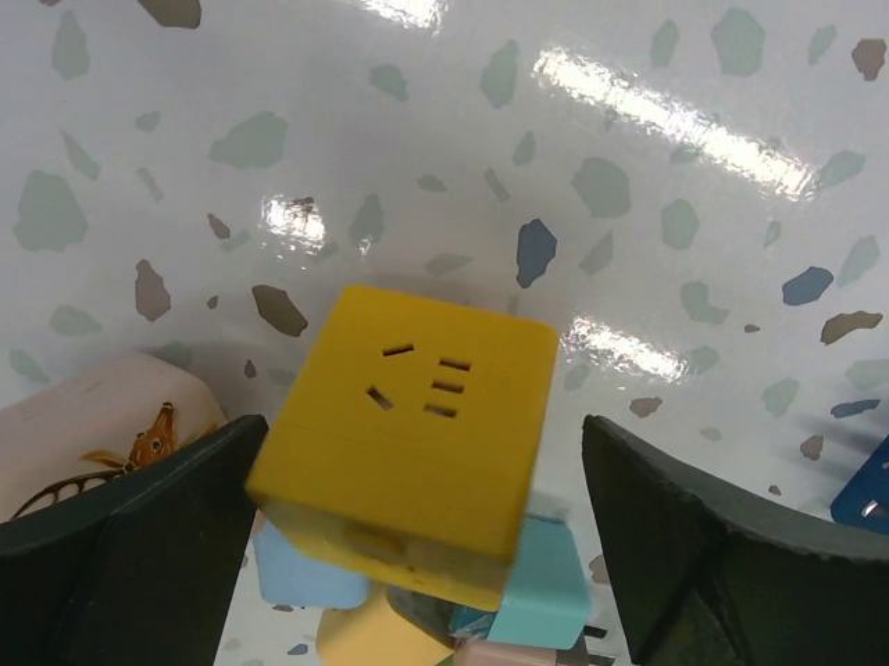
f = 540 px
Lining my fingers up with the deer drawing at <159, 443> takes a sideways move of 7.2 cm left.
